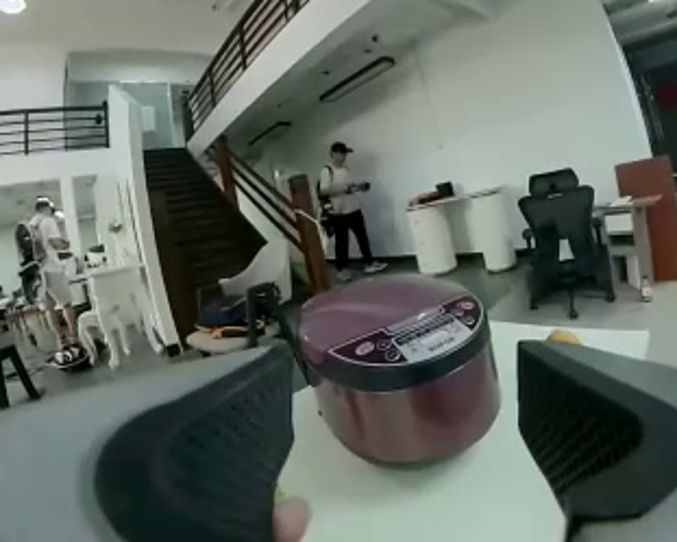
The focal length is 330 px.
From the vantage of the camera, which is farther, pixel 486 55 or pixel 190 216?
pixel 190 216

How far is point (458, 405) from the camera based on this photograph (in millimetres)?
366

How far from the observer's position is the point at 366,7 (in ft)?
6.313

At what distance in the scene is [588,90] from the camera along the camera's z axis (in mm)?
1882

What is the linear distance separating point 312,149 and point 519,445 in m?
4.712

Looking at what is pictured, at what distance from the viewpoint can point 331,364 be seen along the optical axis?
40.0 centimetres

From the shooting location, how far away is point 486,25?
89.65 inches

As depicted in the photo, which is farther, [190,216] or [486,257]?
[190,216]

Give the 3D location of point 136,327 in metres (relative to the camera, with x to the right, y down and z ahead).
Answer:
(-1.863, 0.581, 2.958)

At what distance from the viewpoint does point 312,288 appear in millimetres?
3497

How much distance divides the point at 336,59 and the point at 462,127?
63.02 inches

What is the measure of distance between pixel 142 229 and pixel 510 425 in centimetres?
273.8

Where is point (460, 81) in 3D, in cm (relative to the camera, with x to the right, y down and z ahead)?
(117.5, -184.3, 269.3)

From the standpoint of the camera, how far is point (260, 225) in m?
4.449

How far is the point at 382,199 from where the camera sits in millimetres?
3951

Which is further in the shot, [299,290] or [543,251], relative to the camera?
[299,290]

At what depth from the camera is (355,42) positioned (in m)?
2.809

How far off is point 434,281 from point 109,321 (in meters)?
3.106

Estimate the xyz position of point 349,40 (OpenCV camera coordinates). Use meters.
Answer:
(0.037, -2.280, 2.747)

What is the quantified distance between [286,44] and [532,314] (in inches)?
128.14

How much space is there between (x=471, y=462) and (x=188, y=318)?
2.706 m
